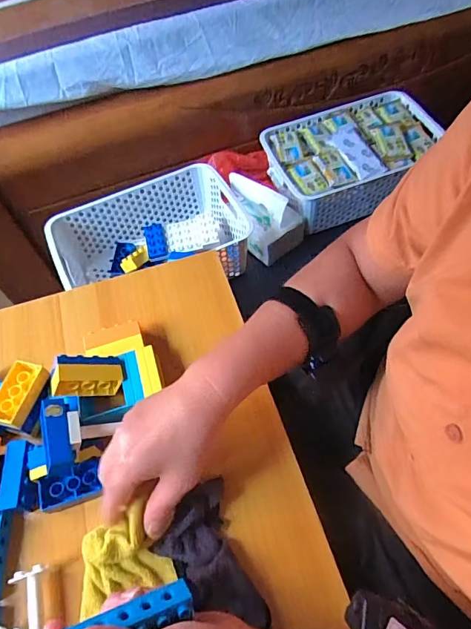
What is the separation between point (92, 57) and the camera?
0.78 m

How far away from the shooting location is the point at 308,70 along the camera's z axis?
2.849 feet

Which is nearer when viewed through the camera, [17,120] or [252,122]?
[17,120]

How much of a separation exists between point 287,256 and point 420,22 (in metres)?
0.55

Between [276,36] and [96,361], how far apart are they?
72.3cm

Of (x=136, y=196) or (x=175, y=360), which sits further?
(x=136, y=196)

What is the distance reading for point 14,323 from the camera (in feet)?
1.89

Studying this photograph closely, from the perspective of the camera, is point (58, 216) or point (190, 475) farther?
point (58, 216)

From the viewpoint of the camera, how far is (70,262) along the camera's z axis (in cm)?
79.4

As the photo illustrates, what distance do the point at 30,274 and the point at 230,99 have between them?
0.55 meters

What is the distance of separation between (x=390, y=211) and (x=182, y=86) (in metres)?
0.62

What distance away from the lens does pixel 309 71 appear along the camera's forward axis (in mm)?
869

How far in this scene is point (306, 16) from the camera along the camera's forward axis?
0.83m

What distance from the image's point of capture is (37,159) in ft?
2.57

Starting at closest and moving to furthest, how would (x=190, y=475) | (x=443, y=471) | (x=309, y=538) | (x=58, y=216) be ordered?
(x=443, y=471) → (x=190, y=475) → (x=309, y=538) → (x=58, y=216)

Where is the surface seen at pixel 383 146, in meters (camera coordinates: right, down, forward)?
(0.270, -0.304, 0.791)

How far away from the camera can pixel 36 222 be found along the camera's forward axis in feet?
2.89

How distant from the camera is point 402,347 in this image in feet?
1.08

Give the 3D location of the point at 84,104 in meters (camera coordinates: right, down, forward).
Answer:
(-0.279, -0.387, 0.825)

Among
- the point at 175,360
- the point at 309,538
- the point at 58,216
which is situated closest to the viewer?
the point at 309,538

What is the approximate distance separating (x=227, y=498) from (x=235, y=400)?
4.44 inches

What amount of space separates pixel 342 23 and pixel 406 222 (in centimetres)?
69.8

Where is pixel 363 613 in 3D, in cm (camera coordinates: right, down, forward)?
(9.4, 22.1, 31.5)
